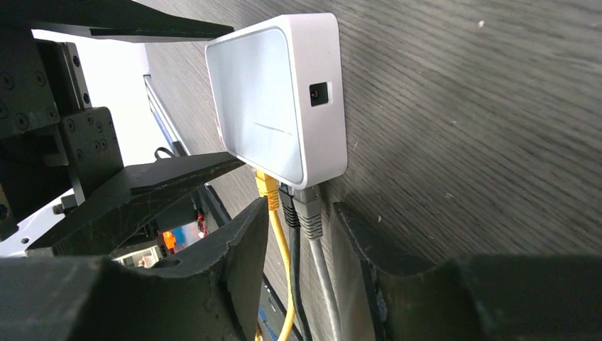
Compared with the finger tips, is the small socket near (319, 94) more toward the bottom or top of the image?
The small socket near (319, 94) is nearer the top of the image than the finger tips.
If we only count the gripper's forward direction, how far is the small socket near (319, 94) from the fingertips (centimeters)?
Around 1.7 cm to go.
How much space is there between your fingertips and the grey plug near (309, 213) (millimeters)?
8 mm from the fingertips.
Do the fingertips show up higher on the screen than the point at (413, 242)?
Yes.
